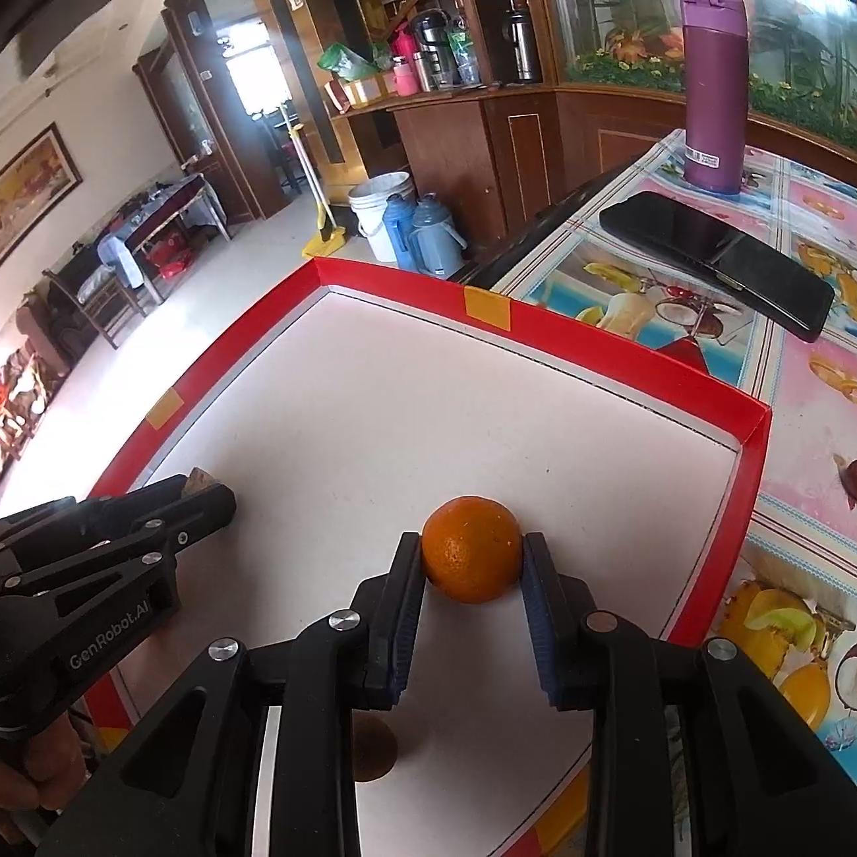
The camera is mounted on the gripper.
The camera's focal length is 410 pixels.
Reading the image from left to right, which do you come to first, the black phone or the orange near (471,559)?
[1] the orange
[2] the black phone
[1]
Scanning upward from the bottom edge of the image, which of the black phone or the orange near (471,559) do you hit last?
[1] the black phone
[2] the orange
[1]
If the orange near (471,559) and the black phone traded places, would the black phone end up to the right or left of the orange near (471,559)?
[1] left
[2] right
[1]
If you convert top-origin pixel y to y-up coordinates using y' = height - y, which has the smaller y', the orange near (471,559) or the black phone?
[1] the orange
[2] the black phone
[1]
